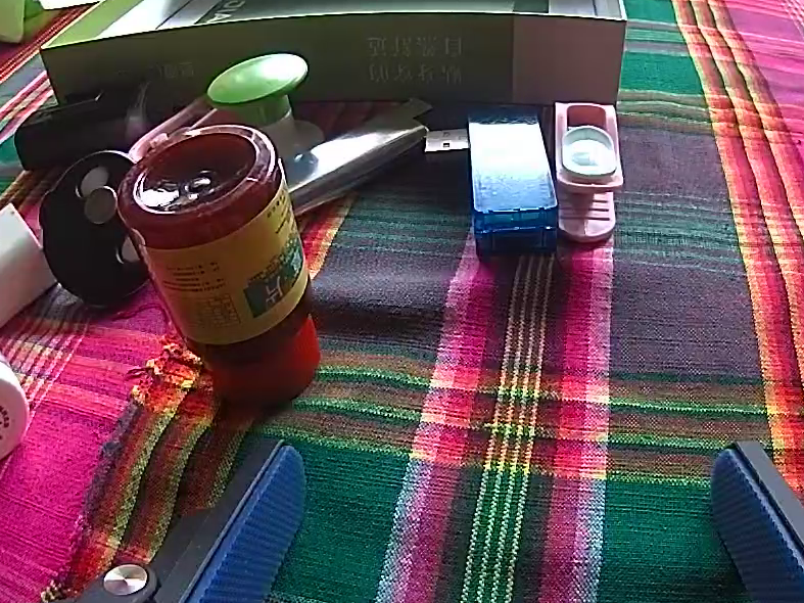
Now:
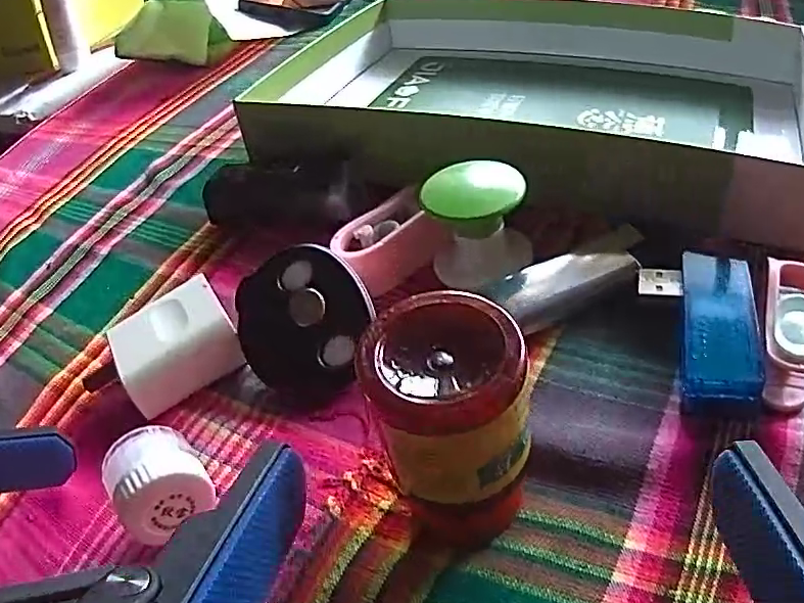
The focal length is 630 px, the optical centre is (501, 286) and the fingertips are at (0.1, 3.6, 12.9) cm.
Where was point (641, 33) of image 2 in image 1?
out of view
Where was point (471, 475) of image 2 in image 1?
[239, 299]
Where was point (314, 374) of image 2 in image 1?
[115, 274]
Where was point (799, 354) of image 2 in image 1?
[589, 174]
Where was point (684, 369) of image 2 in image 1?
[475, 209]
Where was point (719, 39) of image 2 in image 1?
out of view
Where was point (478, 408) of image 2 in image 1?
[229, 211]
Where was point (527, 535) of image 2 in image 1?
[329, 388]
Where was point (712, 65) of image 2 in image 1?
out of view
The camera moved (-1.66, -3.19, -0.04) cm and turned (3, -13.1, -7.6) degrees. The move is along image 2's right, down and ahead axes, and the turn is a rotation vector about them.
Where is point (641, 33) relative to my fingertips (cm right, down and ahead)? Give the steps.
In image 1: out of view, so can't triangulate
Estimated depth: about 31.3 cm
Right of the camera: about 7.5 cm
Down from the camera: about -13.6 cm
Offset = (right, down, depth) - fingertips = (7.5, -13.6, 31.3) - (0.1, 3.6, 12.9) = (7.4, -17.2, 18.4) cm
Is that point where the fingertips would close? no
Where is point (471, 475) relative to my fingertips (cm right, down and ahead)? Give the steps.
In image 1: (239, 299)
Lens distortion: large, but it has little effect on this depth
With the camera's turn undone = (239, 299) rotated by (-3, 13.1, 7.6) degrees = (394, 307)
Disparity in y = 307 - 475 = -168 px
Pixels from centre = 307 - 286 = 21 px
Depth = (focal length * move down - pixels from centre * move ahead) / disparity = (630 * (-3.19) - 21 * (-0.04)) / (-168) = (-2009.7 - (-0.84)) / (-168) = -2008.86 / (-168) = 12.0 cm
Right of the camera = (x - centre x) * depth / focal length = (471 - 501) * 12.0 / 630 = -0.6 cm
Down from the camera = (y - centre y) * depth / focal length = (475 - 286) * 12.0 / 630 = 3.6 cm
Offset = (right, down, depth) - fingertips = (-0.6, 3.6, 12.0) - (0.1, 3.6, 12.9) = (-0.7, 0.0, -0.9) cm
Is that point where the fingertips would close? yes
